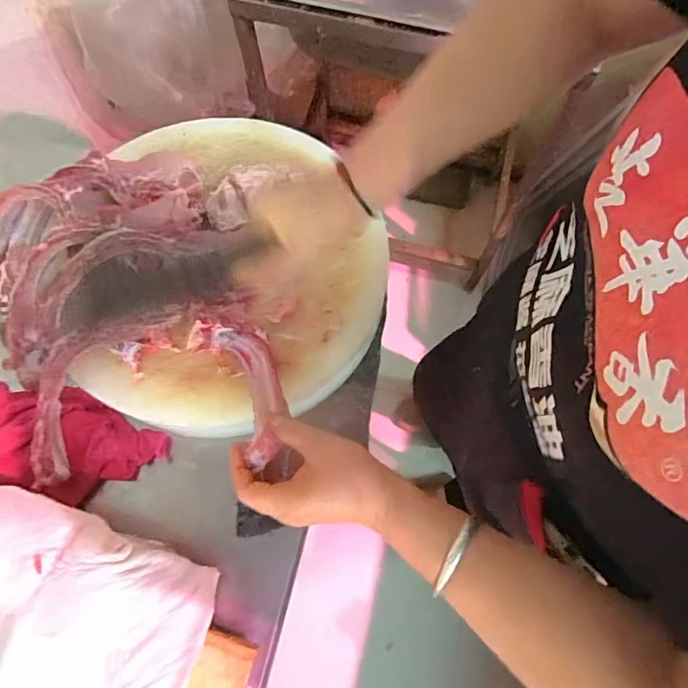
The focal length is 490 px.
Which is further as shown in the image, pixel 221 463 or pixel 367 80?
pixel 367 80

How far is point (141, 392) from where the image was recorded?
52.9 centimetres

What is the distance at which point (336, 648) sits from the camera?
115.5 cm

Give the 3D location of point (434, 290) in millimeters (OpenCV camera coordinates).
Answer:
(293, -174, 1561)

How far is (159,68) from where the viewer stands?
116.0 centimetres

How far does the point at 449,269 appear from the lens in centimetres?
152.3

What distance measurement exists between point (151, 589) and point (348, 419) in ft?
0.878

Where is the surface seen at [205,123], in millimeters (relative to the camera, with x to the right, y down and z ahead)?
(-193, -307, 677)

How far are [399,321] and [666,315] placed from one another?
1323 mm

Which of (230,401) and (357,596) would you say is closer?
(230,401)

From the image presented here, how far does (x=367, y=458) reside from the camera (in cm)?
41.4

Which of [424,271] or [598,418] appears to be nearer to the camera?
[598,418]

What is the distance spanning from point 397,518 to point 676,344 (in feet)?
0.840

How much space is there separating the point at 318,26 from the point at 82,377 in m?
0.714

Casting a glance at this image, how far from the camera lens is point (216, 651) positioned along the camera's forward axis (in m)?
0.491

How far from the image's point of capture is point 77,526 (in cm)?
46.3

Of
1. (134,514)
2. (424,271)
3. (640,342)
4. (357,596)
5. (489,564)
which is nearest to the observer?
(640,342)

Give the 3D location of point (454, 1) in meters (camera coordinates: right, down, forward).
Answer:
(0.264, -0.819, 1.133)

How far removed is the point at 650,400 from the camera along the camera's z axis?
7.59 inches

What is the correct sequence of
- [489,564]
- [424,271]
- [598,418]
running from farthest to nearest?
[424,271] > [489,564] > [598,418]

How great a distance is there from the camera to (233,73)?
121.8 centimetres

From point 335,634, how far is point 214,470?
2.547 feet

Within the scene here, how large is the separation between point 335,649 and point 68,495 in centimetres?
85.4
